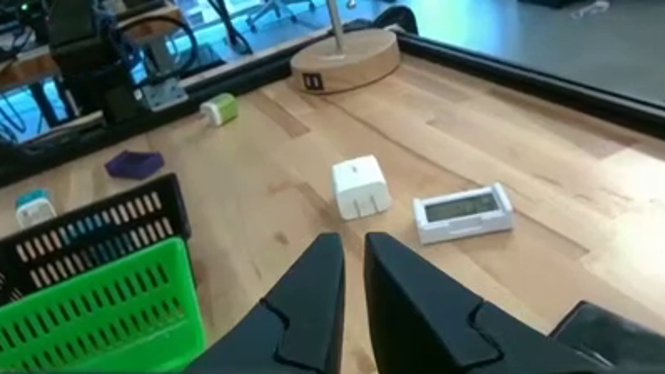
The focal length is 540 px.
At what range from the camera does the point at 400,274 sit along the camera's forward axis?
0.09 m

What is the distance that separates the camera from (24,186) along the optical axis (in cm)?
65.0

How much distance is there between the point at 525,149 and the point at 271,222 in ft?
0.69

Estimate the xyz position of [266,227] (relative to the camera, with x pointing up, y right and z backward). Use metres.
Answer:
(-0.032, -0.053, -0.436)

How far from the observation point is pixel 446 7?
4.02 metres

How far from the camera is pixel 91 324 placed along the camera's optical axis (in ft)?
1.10

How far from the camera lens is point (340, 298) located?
8.0 cm

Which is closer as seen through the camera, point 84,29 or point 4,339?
point 4,339

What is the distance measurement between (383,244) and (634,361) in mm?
195

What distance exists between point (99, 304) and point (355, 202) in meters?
0.19

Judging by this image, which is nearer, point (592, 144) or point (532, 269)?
point (532, 269)

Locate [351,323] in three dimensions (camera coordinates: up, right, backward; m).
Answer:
(-0.079, 0.011, -0.324)

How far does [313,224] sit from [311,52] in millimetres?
351

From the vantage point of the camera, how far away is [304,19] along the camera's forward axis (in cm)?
461.1

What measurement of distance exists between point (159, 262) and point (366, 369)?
143 mm

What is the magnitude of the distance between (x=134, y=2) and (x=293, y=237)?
1527mm

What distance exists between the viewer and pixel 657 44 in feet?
8.46

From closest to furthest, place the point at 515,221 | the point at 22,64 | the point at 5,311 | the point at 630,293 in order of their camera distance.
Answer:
the point at 630,293
the point at 5,311
the point at 515,221
the point at 22,64

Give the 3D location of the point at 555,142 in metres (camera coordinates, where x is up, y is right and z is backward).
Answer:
(0.036, 0.177, -0.438)

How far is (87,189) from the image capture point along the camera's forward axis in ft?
1.95

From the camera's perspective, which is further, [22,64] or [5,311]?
[22,64]

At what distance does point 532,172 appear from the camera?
40.9cm

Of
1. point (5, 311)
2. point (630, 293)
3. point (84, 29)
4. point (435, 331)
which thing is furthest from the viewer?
point (84, 29)
